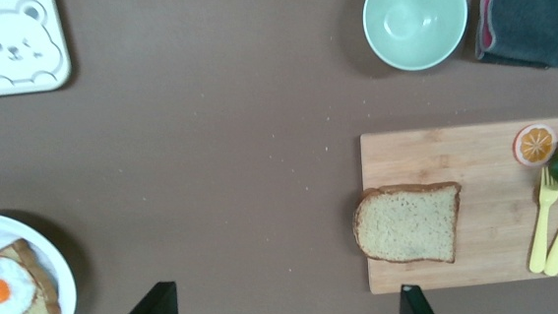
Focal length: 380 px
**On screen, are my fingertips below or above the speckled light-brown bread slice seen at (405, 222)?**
Below.

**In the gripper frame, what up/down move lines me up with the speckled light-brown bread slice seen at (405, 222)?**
0.073 m down.

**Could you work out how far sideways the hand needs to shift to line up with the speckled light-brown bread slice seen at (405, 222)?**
0.134 m right.

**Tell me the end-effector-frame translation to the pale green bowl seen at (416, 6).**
0.136 m right / 0.207 m up / 0.329 m forward.

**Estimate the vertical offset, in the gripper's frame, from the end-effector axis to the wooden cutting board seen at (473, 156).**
0.018 m up.

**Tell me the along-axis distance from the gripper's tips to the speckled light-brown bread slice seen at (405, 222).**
~0.347 m.

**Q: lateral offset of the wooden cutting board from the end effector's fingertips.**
0.227 m right.

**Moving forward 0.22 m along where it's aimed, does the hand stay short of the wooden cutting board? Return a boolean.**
True

